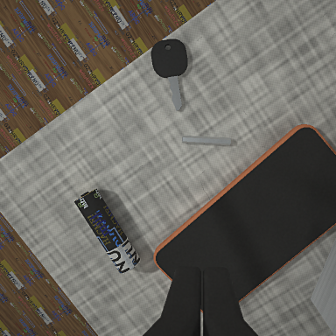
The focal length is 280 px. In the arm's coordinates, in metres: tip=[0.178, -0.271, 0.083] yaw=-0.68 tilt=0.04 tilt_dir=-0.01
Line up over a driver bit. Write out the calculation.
Driver bit: at (206, 140)
Spot straight below the gripper: (198, 201)
Offset right in the picture ≈ 0.006 m
Offset up in the picture ≈ 0.047 m
Picture right, in the arm's axes = (cos(yaw), sin(yaw)) = (cos(-0.68), sin(-0.68)) = (0.778, -0.629)
Picture up, in the arm's axes = (-sin(yaw), cos(yaw)) = (0.629, 0.778)
Move = offset right * picture right + offset up * picture up = 0.006 * (0.778, -0.629) + 0.047 * (0.629, 0.778) = (0.034, 0.033) m
New position = tip + move = (0.178, -0.271) + (0.034, 0.033) = (0.212, -0.238) m
Distance to move = sqrt(0.034^2 + 0.033^2) = 0.047 m
Already lined up (within 0.02 m)? 0.047 >= 0.02, so no
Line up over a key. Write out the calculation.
Key: at (170, 65)
Spot straight below the gripper: (198, 201)
Offset right in the picture ≈ -0.020 m
Offset up in the picture ≈ 0.101 m
Picture right, in the arm's axes = (cos(yaw), sin(yaw)) = (cos(-0.68), sin(-0.68)) = (0.778, -0.629)
Picture up, in the arm's axes = (-sin(yaw), cos(yaw)) = (0.629, 0.778)
Move = offset right * picture right + offset up * picture up = -0.020 * (0.778, -0.629) + 0.101 * (0.629, 0.778) = (0.048, 0.091) m
New position = tip + move = (0.178, -0.271) + (0.048, 0.091) = (0.226, -0.180) m
Distance to move = sqrt(0.048^2 + 0.091^2) = 0.103 m
Already lined up (within 0.02 m)? 0.103 >= 0.02, so no
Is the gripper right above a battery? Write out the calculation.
Battery: at (108, 231)
Spot straight below the gripper: (198, 201)
Offset right in the picture ≈ -0.067 m
Offset up in the picture ≈ -0.018 m
Picture right, in the arm's axes = (cos(yaw), sin(yaw)) = (cos(-0.68), sin(-0.68)) = (0.778, -0.629)
Picture up, in the arm's axes = (-sin(yaw), cos(yaw)) = (0.629, 0.778)
Move = offset right * picture right + offset up * picture up = -0.067 * (0.778, -0.629) + (-0.018) * (0.629, 0.778) = (-0.063, 0.028) m
New position = tip + move = (0.178, -0.271) + (-0.063, 0.028) = (0.115, -0.243) m
Distance to move = sqrt((-0.063)^2 + 0.028^2) = 0.069 m
Lined up (within 0.02 m)? 0.069 >= 0.02, so no
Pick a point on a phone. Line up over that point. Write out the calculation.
Phone: at (267, 213)
Spot straight below the gripper: (198, 201)
Offset right in the picture ≈ 0.051 m
Offset up in the picture ≈ -0.006 m
Picture right, in the arm's axes = (cos(yaw), sin(yaw)) = (cos(-0.68), sin(-0.68)) = (0.778, -0.629)
Picture up, in the arm's axes = (-sin(yaw), cos(yaw)) = (0.629, 0.778)
Move = offset right * picture right + offset up * picture up = 0.051 * (0.778, -0.629) + (-0.006) * (0.629, 0.778) = (0.036, -0.037) m
New position = tip + move = (0.178, -0.271) + (0.036, -0.037) = (0.214, -0.308) m
Distance to move = sqrt(0.036^2 + (-0.037)^2) = 0.052 m
Already lined up (within 0.02 m)? 0.052 >= 0.02, so no
